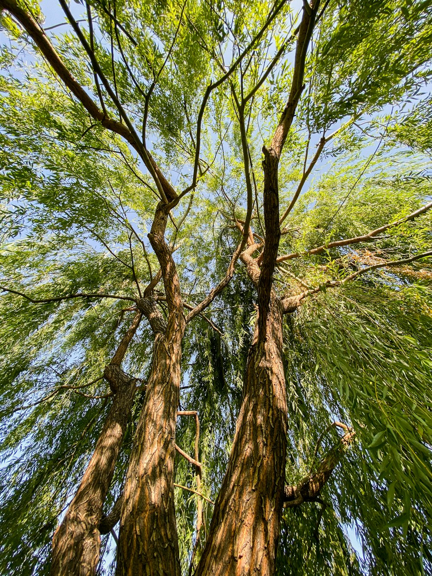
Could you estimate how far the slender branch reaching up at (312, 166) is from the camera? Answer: 3.18 m
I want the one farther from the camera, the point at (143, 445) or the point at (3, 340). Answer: the point at (3, 340)
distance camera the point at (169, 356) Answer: 3.37 m
